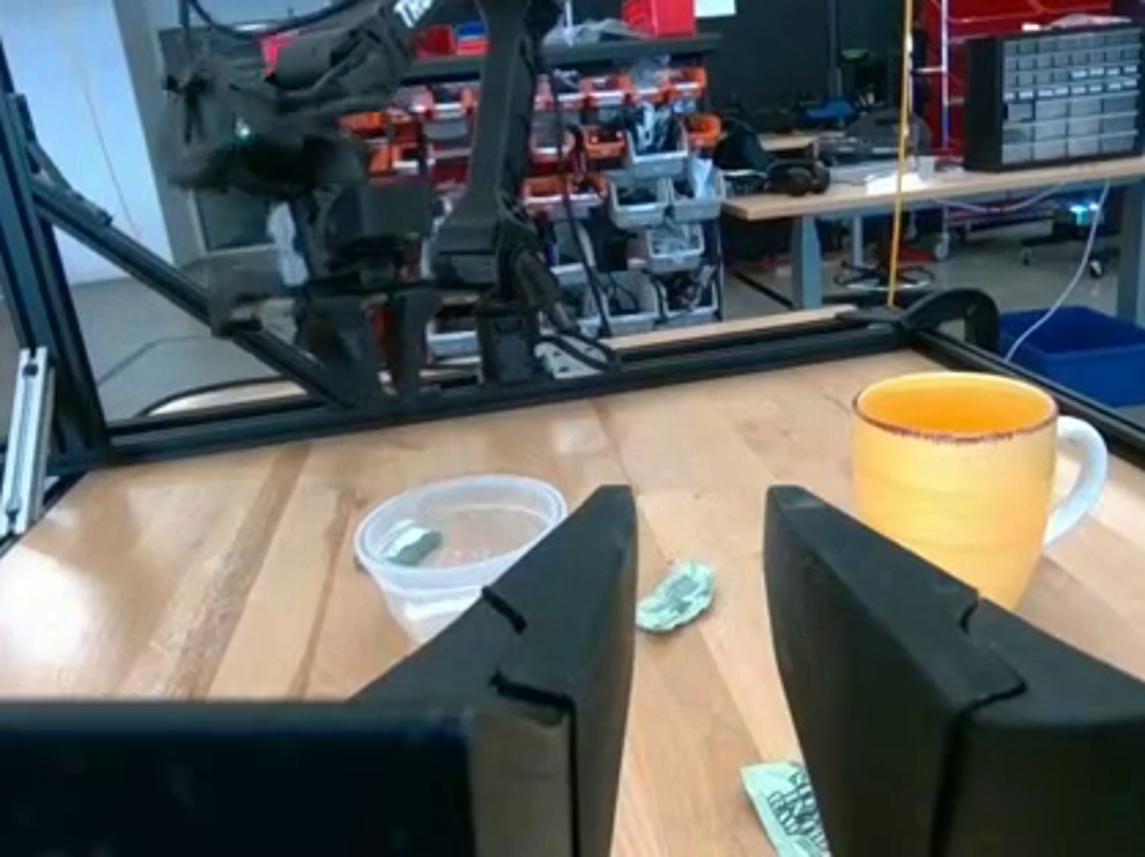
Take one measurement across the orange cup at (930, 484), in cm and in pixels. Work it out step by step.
True size ≈ 8.3 cm
Endpoints: (853, 477), (1052, 497)
Apparent size = √((1052 - 853)² + (497 - 477)²) = 200 px
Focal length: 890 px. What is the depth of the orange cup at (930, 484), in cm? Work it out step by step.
Depth = focal length × true size / apparent size = 890 × 8.3 / 200 = 36.9 cm
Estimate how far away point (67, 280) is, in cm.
70.0
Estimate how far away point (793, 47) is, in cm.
394.1
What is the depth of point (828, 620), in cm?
8.2
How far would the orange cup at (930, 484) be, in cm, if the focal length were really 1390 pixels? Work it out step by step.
Depth = focal length × true size / apparent size = 1390 × 8.3 / 200 = 57.7 cm
